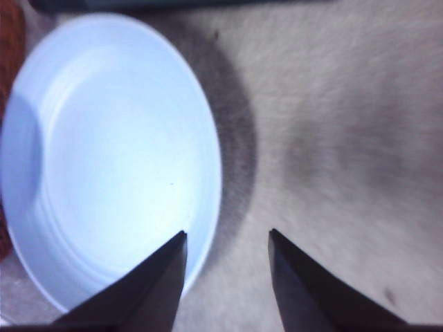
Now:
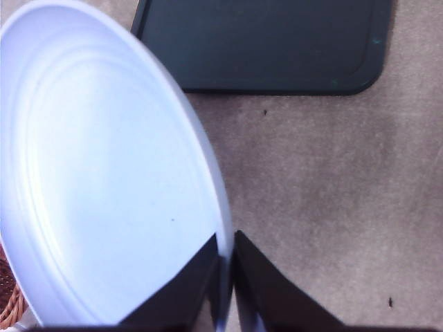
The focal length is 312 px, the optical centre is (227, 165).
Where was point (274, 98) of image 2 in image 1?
[228, 12]
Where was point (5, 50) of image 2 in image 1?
out of view
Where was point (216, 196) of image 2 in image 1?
moved
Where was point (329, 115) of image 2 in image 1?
[304, 32]
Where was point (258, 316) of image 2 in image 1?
on the gripper
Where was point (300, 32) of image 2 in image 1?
out of view
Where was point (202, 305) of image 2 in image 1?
on the gripper
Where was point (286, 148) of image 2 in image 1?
[247, 85]
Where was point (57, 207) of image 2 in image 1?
out of view
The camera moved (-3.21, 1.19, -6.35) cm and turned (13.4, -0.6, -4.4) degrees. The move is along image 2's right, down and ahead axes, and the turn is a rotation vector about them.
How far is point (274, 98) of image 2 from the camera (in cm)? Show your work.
In image 1: (228, 12)
Lens distortion: small
With the camera's turn undone = (228, 12) rotated by (-13.4, 0.6, 4.4) degrees = (239, 95)
Shift in x = 239 − 274 = -35 px
Pixels from centre = 239 − 227 = 12 px
Depth = (focal length × move right − pixels from centre × move ahead) ÷ shift = (312 × (-3.21) − 12 × (-6.35)) ÷ (-35) = (-1001.52 − (-76.2)) ÷ (-35) = -925.32 ÷ (-35) = 26.4 cm
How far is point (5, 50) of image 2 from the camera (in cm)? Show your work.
In image 1: out of view, so can't triangulate
Estimated depth ≈ 15.9 cm
